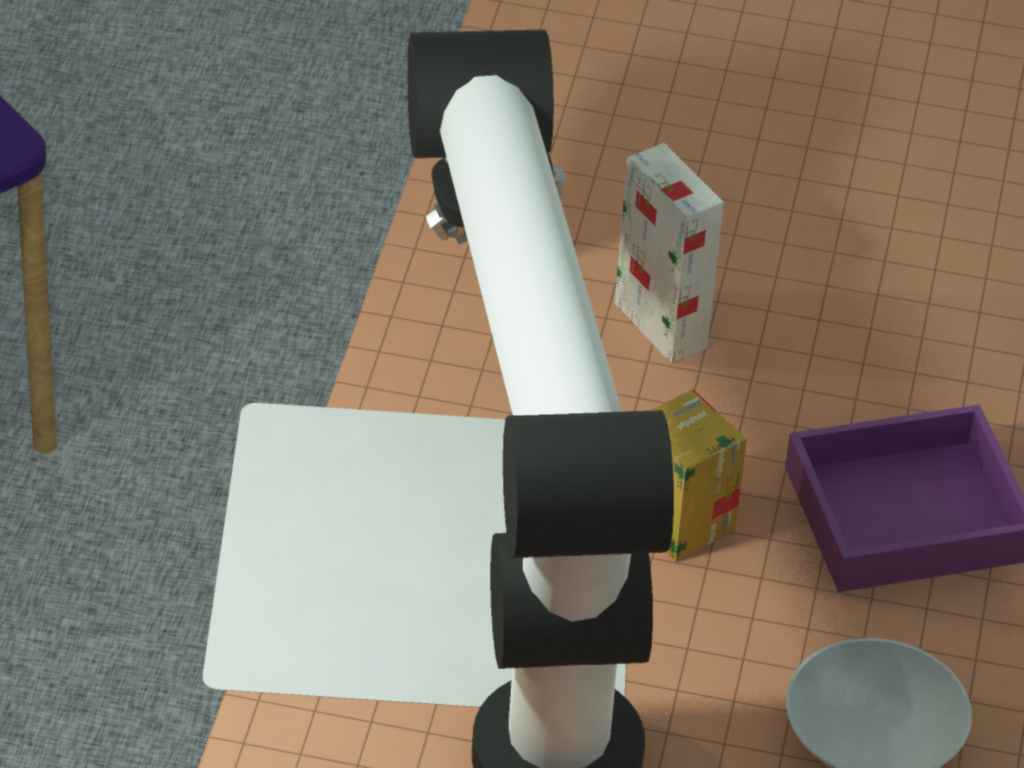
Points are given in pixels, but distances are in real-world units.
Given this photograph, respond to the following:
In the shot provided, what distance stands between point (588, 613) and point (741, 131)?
88.8 centimetres

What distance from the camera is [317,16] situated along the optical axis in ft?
16.624

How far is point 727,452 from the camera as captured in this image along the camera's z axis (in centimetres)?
314.3

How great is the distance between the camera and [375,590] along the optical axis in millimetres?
3158

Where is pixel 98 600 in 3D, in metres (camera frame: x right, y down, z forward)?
(-0.472, 0.247, 4.289)

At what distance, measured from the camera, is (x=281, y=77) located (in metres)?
4.972

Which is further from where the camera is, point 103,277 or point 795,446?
point 103,277

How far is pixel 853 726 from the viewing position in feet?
10.071

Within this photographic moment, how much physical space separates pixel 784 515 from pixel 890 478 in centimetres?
10.5

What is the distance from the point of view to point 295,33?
5.039 metres

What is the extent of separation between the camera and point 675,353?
11.043 ft

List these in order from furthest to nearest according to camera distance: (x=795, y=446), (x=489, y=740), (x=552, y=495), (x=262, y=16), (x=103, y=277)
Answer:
(x=262, y=16) > (x=103, y=277) > (x=795, y=446) > (x=489, y=740) > (x=552, y=495)

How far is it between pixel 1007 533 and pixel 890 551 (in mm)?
105

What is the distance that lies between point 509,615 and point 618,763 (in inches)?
8.33

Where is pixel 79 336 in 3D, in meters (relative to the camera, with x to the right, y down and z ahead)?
(-0.529, -0.058, 4.599)

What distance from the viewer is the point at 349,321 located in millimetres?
4640

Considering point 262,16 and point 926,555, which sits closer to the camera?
point 926,555

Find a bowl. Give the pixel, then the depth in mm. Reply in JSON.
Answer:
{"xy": [878, 706], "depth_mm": 3086}
